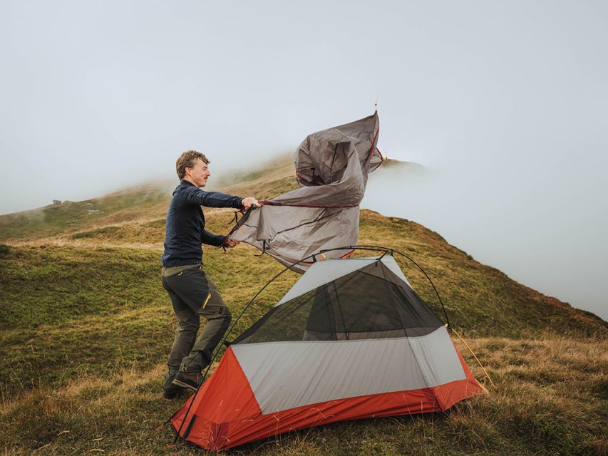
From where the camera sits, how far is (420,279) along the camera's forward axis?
20.7 m

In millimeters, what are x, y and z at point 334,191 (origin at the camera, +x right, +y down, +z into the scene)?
(453, -545, 5457)

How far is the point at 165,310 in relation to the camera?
1335 centimetres

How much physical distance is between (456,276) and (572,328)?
7.25 meters

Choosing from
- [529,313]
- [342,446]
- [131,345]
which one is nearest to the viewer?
[342,446]

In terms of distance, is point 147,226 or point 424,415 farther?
point 147,226

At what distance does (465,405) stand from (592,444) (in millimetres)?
1428

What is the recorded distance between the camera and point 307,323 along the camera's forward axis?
16.4 ft

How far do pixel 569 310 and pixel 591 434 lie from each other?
24.7 m

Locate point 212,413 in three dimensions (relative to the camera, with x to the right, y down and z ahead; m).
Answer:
(-1.06, 2.16, 4.28)

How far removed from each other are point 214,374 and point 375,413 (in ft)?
7.06

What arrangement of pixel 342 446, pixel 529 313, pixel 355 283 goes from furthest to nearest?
pixel 529 313 > pixel 355 283 > pixel 342 446

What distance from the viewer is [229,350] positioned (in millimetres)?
4587

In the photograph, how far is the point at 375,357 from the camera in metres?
5.01

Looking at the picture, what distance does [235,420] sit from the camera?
419 centimetres

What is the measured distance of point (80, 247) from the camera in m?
17.5

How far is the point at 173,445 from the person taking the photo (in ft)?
13.6

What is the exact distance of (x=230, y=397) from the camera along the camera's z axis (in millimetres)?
4325

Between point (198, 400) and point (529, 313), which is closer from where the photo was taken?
point (198, 400)

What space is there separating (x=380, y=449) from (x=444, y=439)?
34.1 inches

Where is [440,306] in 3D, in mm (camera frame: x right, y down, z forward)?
(6383, 3659, 17261)

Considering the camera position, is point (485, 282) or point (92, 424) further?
point (485, 282)

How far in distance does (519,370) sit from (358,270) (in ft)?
14.2
